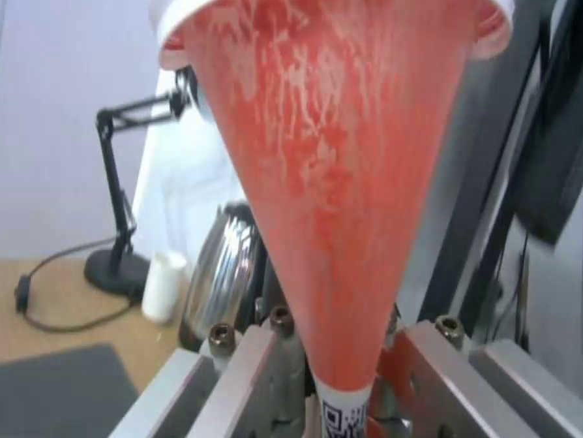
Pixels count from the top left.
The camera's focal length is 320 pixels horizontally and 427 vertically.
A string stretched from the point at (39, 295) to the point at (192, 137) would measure 45.2 cm.
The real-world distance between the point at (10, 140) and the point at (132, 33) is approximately 39.2 cm.
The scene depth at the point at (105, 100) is 95.7 cm.
